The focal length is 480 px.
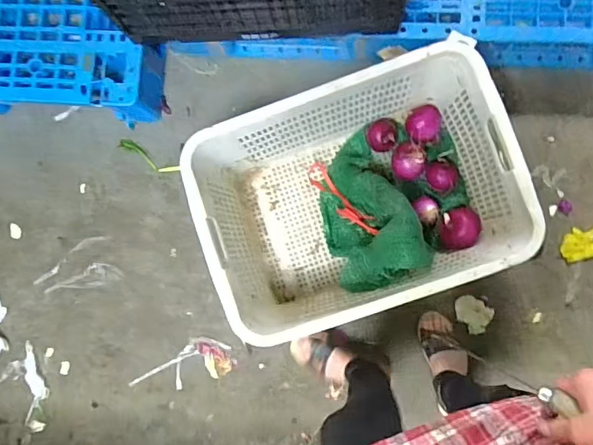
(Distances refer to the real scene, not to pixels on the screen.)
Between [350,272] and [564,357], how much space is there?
20.42 inches

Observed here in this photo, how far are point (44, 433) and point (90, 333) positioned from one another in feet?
0.846

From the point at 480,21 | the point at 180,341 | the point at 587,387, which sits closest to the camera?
the point at 587,387

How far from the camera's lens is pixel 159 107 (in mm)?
1202

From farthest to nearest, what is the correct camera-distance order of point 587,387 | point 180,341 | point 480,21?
1. point 180,341
2. point 480,21
3. point 587,387

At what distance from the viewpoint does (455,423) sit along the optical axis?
59.3 centimetres

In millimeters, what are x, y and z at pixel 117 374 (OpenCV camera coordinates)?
(-434, 368, 1170)

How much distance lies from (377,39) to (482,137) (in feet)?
1.041

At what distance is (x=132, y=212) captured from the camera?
1207mm

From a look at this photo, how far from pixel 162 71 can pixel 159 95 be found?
0.065 meters

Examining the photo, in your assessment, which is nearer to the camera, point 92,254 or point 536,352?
point 536,352

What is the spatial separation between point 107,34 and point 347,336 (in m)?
0.881

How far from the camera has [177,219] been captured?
1.195 metres

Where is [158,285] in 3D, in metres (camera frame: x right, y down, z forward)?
(-0.340, 0.154, 1.186)

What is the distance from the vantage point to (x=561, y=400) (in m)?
0.445

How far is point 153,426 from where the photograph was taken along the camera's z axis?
3.792 feet

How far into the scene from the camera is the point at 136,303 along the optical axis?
1.184 metres

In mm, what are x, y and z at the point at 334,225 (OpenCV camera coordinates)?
(88, 8, 1130)

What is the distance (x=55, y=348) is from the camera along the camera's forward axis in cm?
118.5

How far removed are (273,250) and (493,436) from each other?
2.302 ft

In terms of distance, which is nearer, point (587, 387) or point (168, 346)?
point (587, 387)

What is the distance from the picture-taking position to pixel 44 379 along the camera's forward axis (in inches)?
46.20

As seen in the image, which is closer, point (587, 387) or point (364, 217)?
point (587, 387)
